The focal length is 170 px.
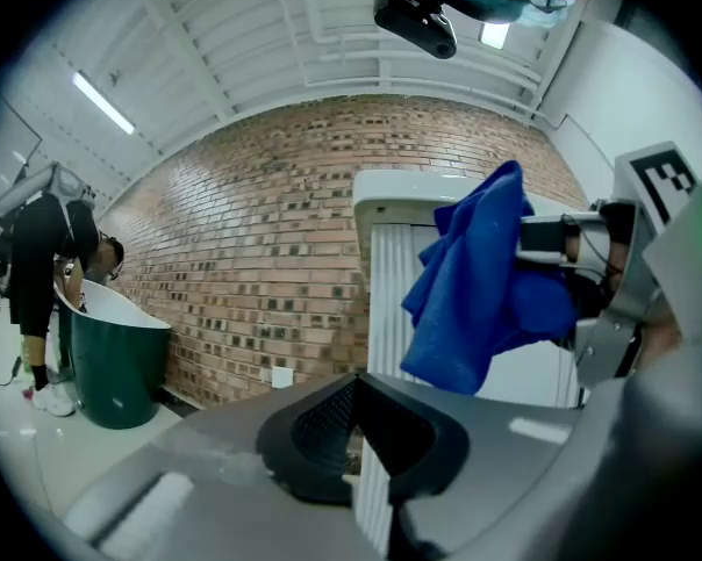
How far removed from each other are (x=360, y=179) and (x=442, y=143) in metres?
1.111

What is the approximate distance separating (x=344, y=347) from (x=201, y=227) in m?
1.120

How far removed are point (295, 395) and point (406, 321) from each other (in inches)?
5.40

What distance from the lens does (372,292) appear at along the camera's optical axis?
192mm

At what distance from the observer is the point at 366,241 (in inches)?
9.98

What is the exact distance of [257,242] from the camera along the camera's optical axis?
2.588ft

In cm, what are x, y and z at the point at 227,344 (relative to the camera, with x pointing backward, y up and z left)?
(-67.9, -29.1, 56.8)

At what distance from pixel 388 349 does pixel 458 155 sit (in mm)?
1176

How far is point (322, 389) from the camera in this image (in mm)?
81

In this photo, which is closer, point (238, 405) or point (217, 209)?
point (238, 405)

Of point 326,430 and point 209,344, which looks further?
point 209,344

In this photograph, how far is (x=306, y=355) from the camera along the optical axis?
631 millimetres

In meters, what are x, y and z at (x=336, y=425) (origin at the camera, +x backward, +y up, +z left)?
(-0.078, -0.079, 0.008)

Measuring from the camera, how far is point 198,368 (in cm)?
66.2

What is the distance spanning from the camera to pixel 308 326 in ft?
2.161

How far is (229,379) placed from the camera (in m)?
0.635

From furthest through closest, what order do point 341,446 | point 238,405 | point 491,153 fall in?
point 491,153 > point 341,446 > point 238,405

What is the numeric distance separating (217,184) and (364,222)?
53.79 inches

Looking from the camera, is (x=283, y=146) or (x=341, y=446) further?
(x=283, y=146)

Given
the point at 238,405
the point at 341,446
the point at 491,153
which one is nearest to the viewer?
the point at 238,405

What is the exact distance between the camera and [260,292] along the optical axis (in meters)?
0.720

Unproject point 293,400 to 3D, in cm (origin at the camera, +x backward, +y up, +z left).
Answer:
(-6.8, -5.5, 2.6)

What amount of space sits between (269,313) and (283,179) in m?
0.735
